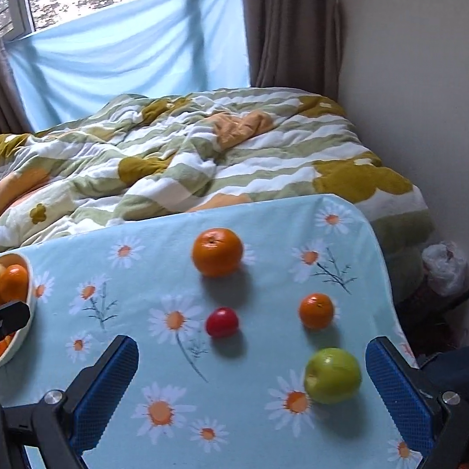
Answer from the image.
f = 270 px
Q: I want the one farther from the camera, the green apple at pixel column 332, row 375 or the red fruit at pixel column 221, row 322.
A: the red fruit
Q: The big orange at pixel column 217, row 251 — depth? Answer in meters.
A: 0.285m
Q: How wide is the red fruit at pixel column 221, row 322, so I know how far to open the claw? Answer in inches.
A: 1.4in
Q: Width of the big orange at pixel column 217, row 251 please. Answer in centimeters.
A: 5.7cm
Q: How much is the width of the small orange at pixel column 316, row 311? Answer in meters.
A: 0.036m
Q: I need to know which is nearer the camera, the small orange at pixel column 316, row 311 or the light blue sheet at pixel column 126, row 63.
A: the small orange
